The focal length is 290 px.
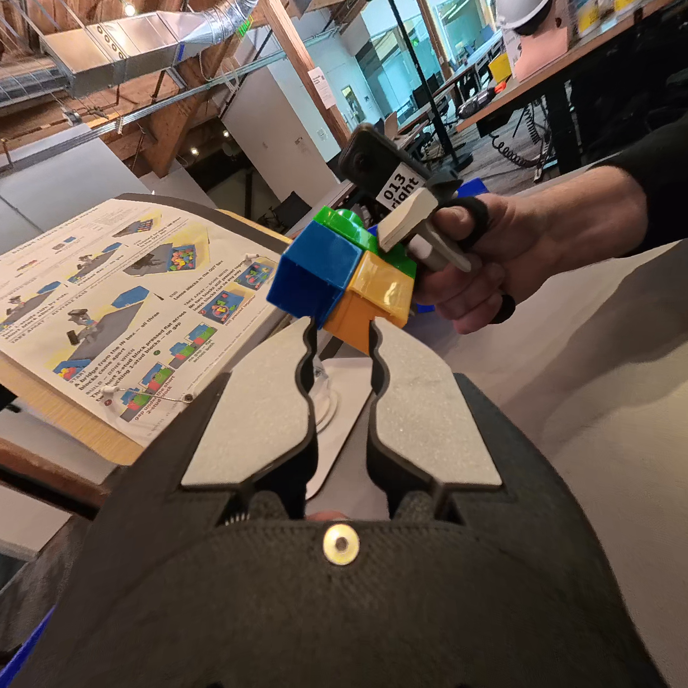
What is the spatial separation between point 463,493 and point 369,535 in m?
0.023

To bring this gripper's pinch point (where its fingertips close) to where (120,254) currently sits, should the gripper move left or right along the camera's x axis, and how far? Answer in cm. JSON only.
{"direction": "left", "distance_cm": 30.1}

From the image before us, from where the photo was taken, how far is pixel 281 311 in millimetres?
350

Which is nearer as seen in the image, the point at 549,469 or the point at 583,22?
the point at 549,469

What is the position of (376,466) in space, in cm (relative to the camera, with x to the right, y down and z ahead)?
(0.8, 3.1, 7.2)

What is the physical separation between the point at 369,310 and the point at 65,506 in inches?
80.22

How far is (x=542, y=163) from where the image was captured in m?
2.046

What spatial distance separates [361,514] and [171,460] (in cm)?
26.9

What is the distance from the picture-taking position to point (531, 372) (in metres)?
0.287

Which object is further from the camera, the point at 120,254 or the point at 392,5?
the point at 392,5

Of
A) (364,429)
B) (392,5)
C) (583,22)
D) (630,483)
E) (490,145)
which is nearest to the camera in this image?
(630,483)

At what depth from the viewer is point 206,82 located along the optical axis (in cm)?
440.3

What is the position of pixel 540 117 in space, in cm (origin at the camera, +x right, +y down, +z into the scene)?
(168.2, -193.3, 246.5)

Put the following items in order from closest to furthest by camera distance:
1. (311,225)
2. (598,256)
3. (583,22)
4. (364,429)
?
(311,225), (598,256), (364,429), (583,22)

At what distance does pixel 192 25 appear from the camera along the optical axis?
2.980m

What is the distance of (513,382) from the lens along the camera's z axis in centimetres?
29.1

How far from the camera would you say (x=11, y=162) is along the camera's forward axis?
2783 millimetres

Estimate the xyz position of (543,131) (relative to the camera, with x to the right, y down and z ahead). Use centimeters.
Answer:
(162.6, -173.4, 235.8)

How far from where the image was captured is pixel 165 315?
341 mm

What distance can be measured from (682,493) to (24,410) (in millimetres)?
4149

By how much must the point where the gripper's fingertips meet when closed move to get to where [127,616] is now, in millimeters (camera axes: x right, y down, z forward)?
(-31, 49, -101)

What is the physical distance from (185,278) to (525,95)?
65.74 inches

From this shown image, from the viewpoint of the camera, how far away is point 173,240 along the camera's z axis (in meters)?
0.409

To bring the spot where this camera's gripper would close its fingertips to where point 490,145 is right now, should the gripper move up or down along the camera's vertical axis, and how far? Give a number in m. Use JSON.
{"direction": "up", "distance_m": 2.394}

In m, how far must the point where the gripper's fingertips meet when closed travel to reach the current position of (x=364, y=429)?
0.254

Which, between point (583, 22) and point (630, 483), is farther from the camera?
point (583, 22)

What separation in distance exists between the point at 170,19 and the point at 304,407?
4547 mm
